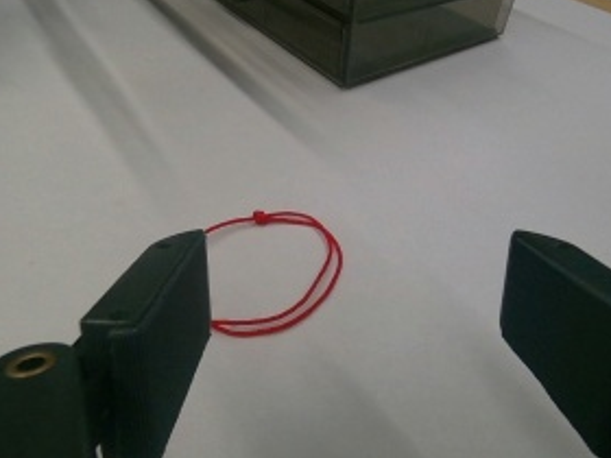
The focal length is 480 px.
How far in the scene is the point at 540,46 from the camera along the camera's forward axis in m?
0.30

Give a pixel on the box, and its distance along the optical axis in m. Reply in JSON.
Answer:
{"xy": [378, 5], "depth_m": 0.230}

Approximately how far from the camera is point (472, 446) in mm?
124

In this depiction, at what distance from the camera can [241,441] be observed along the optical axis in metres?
0.12

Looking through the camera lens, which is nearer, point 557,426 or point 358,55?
point 557,426

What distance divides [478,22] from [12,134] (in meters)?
0.26

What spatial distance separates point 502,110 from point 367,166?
9.3 centimetres

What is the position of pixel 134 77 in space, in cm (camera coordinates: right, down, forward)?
(-9.1, -8.1, 25.4)

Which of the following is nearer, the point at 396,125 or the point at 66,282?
the point at 66,282

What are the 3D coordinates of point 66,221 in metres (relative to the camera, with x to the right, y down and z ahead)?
(-0.088, -0.003, 0.176)

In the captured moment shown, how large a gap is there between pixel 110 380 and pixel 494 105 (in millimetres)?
238

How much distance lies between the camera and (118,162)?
0.663ft

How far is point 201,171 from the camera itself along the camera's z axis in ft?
0.66

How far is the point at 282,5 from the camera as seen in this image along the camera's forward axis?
0.27 meters

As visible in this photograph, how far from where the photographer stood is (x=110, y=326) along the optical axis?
64 millimetres

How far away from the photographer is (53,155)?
0.667 feet

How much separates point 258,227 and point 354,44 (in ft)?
0.38

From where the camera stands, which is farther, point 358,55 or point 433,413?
point 358,55
